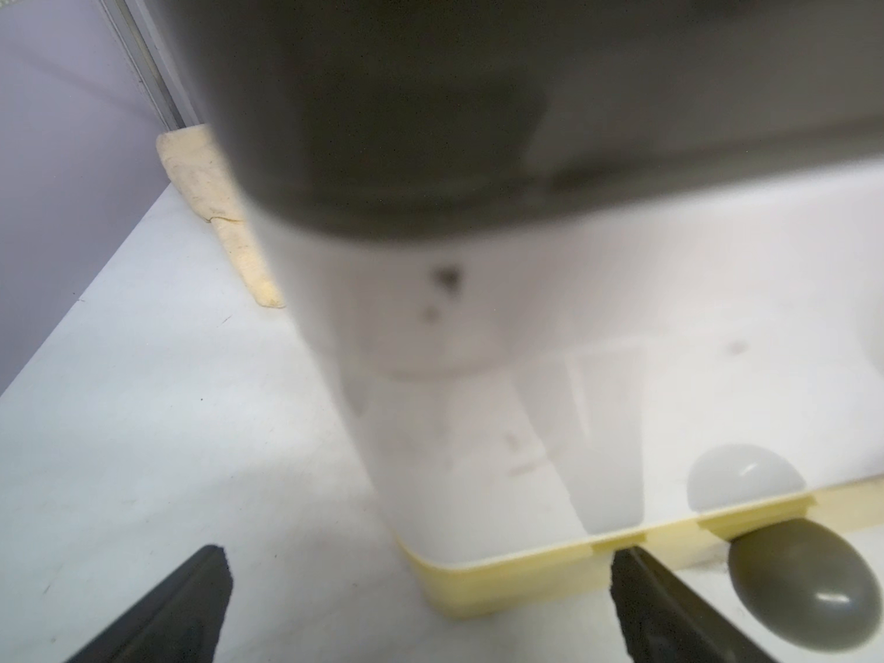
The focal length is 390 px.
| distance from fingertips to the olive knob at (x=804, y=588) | 0.088 m. |
